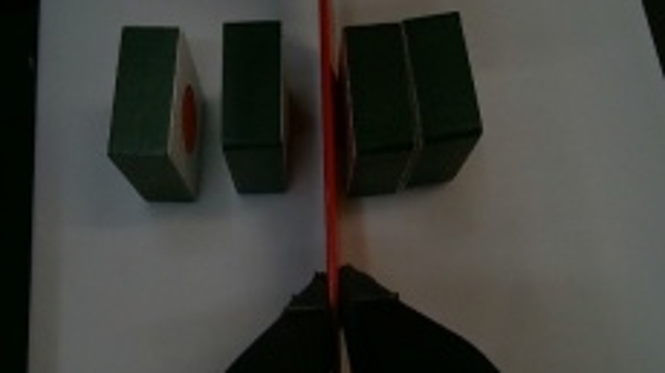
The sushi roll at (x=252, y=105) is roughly 2.0 centimeters across.
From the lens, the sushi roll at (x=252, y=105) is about 15.2 centimeters away.
